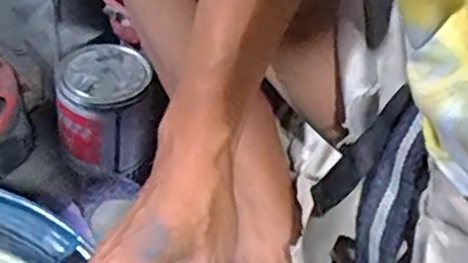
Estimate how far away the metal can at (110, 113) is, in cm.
74.8
